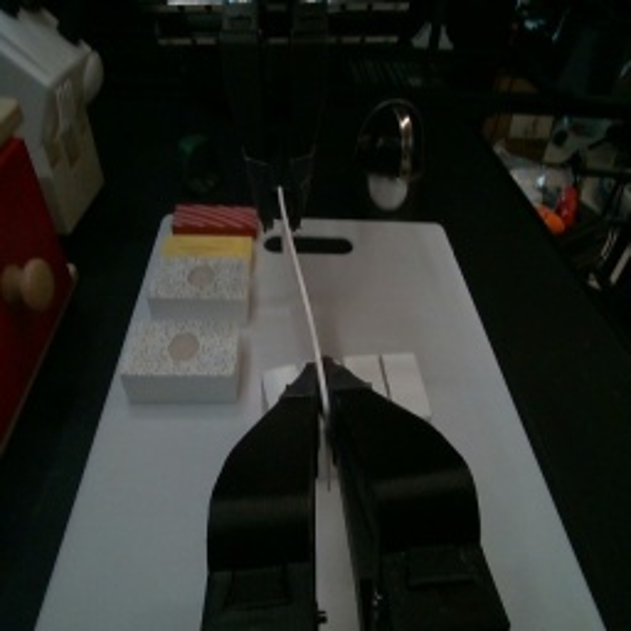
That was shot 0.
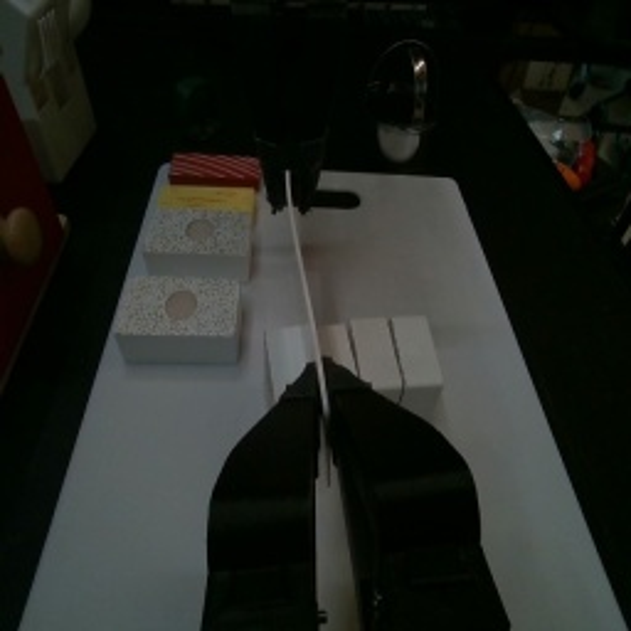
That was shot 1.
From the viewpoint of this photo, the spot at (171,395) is 21.1 centimetres away.
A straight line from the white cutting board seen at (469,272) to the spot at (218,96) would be 26.5 centimetres long.
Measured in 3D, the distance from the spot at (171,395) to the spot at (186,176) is 14.1 centimetres.
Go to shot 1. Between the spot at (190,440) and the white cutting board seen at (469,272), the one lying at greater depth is the white cutting board seen at (469,272).
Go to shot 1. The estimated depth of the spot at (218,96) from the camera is 37.3 centimetres.
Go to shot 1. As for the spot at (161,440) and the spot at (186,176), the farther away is the spot at (186,176).
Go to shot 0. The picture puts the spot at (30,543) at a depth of 18.5 centimetres.
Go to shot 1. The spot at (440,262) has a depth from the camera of 27.8 centimetres.
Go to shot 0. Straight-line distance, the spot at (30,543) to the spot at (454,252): 31.8 centimetres.
